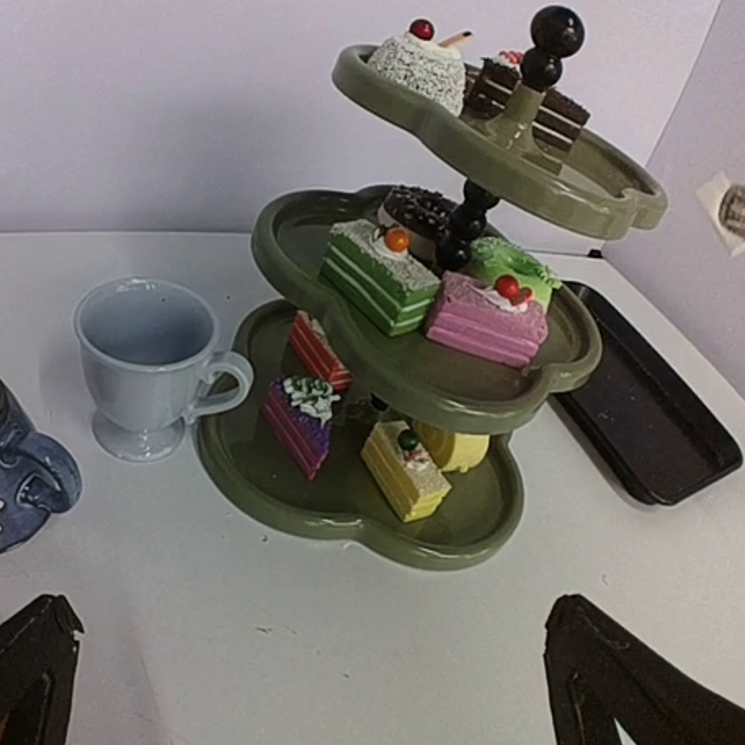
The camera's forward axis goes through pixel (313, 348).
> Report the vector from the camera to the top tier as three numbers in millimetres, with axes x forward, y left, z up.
(207, -70, 78)
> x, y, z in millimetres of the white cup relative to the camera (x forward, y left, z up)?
(355, 110, 11)
